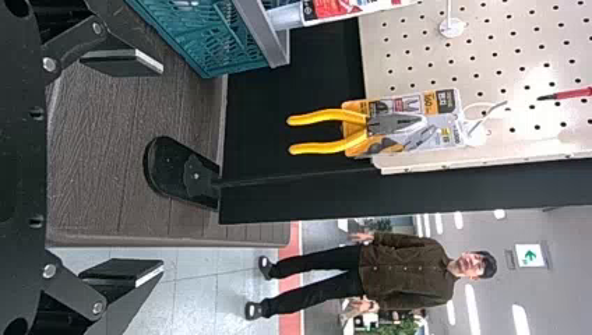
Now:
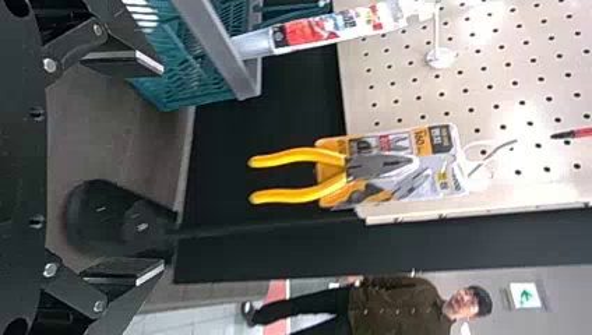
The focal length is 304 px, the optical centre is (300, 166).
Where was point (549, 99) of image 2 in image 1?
[546, 65]
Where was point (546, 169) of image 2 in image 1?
[537, 127]
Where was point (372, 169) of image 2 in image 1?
[387, 126]
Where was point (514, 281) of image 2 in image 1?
[519, 242]
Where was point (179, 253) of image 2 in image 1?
[222, 199]
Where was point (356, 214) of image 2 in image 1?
[373, 165]
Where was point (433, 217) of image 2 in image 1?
[438, 167]
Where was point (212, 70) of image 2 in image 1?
[248, 41]
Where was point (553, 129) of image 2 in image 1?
[547, 92]
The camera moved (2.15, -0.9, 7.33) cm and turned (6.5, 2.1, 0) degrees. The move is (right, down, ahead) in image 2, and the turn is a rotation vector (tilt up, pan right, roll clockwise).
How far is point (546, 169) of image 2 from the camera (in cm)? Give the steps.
Same point in image 1: (537, 127)
Lens distortion: small
With the camera's turn undone = (537, 127) rotated by (-6.5, -2.1, 0) degrees = (518, 162)
Shift in x = 518 - 546 = -28 px
Pixels from centre = 518 - 300 = 218 px
Depth = (focal length * move right - pixels from centre * move ahead) / shift = (304 * 2.15 - 218 * 7.33) / (-28) = (653.6 - 1597.94) / (-28) = -944.34 / (-28) = 33.7 cm
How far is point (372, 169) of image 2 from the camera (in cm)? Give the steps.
Same point in image 1: (387, 126)
Lens distortion: small
With the camera's turn undone = (387, 126) rotated by (-6.5, -2.1, 0) degrees = (374, 161)
Shift in y = 161 - 169 = -8 px, too small to triangulate
Depth by eye ≈ 28.6 cm
